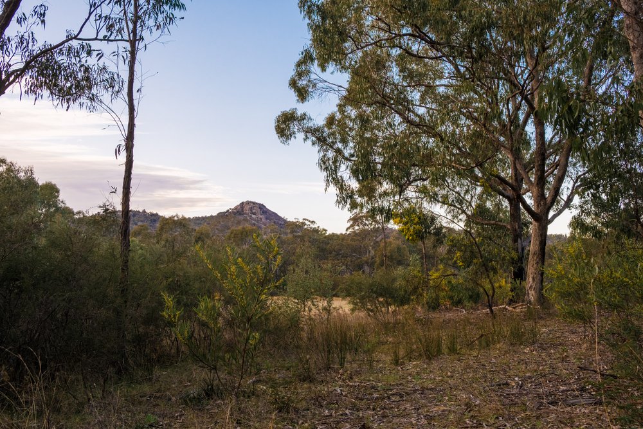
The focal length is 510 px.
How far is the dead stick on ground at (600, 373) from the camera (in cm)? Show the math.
Edges: (577, 367), (618, 378)
Actual span ≈ 39.5 cm
Apparent span = √((618 - 577)² + (378 - 367)²) = 42 px
Distance from the camera = focal length · actual span / apparent span = 510 · 39.5 / 42 = 479.6 cm
